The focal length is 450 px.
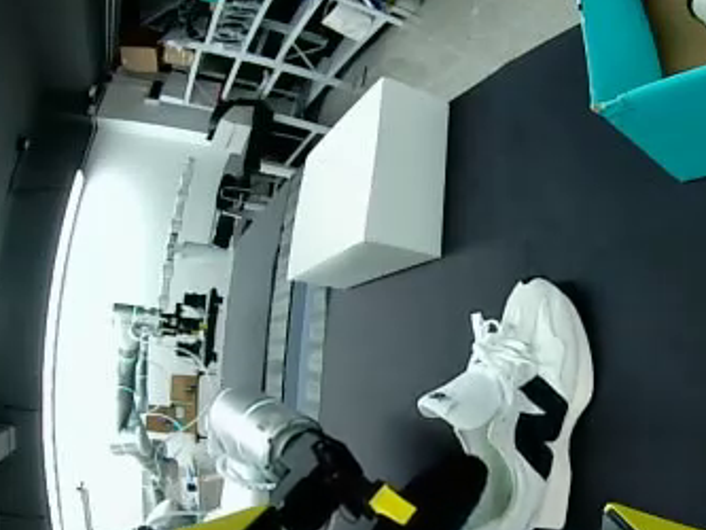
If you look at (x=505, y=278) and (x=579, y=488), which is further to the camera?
(x=505, y=278)

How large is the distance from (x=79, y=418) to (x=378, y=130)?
4636 mm

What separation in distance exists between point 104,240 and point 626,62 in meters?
5.007

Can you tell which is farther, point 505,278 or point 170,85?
point 170,85

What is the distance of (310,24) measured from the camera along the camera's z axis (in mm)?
3999

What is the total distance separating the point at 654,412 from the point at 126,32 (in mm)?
5279

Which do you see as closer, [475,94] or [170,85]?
[475,94]

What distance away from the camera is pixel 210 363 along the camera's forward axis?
3.878 metres

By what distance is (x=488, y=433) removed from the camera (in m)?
0.387

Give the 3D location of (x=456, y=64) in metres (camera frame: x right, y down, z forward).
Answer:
(0.529, -1.168, 2.328)

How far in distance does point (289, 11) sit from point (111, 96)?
2.335 metres

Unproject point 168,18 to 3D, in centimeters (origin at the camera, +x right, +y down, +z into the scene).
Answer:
(-165.6, -215.2, 316.8)

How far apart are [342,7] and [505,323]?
3479 mm

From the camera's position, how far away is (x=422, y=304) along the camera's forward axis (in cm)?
73.4

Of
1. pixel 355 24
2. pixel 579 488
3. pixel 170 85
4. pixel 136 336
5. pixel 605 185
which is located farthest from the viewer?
pixel 170 85

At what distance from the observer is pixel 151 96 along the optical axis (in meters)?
4.608

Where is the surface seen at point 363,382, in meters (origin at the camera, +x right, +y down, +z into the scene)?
(0.019, 0.237, 0.881)

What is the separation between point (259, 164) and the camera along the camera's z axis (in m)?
3.711

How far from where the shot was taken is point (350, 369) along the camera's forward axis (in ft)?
3.100

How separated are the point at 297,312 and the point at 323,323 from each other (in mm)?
270

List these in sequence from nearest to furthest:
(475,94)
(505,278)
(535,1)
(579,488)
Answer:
(579,488), (505,278), (475,94), (535,1)

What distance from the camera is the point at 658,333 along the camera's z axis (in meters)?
0.348

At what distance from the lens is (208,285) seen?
13.434ft
